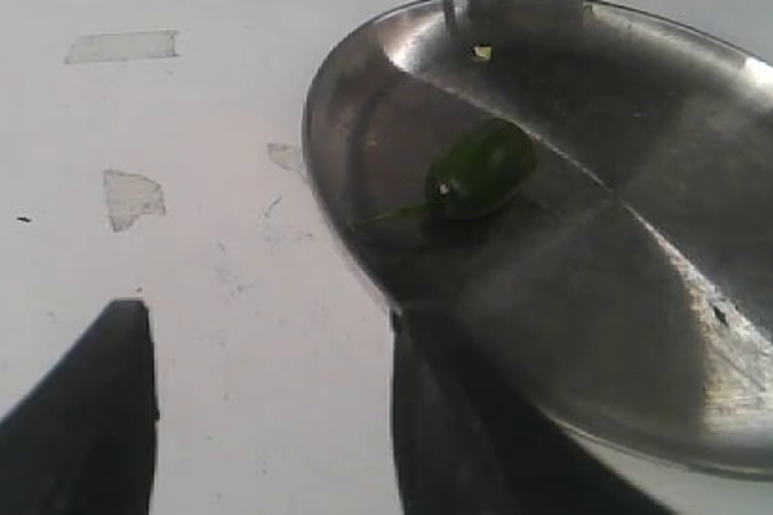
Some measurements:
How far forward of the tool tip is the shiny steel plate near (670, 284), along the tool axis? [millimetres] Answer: roughly 196 millimetres
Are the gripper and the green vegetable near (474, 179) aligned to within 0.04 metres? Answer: no
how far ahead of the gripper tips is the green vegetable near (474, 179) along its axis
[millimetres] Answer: roughly 211 millimetres
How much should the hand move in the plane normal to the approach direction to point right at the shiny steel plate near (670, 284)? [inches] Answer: right 5.7 inches, then down 4.0 inches
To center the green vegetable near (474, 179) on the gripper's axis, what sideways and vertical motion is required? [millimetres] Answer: right 76 millimetres, then down 68 millimetres
